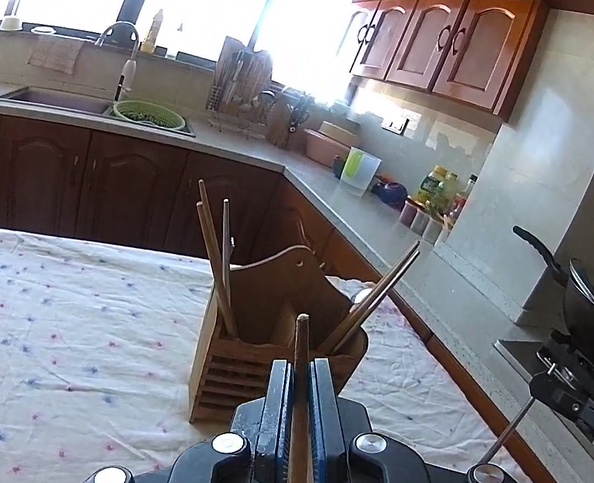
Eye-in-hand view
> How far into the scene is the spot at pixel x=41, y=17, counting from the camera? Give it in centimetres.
Roughly 137.2 cm from the viewpoint.
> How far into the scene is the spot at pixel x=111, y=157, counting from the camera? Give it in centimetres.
Roughly 119.6 cm from the viewpoint.
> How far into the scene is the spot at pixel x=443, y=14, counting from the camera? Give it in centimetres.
Roughly 116.7 cm from the viewpoint.
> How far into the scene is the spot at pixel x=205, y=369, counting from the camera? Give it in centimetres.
Roughly 31.7 cm from the viewpoint.
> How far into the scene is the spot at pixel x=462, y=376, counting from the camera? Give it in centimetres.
Roughly 60.0 cm from the viewpoint.
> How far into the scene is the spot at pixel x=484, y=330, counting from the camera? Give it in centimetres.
Roughly 71.3 cm from the viewpoint.
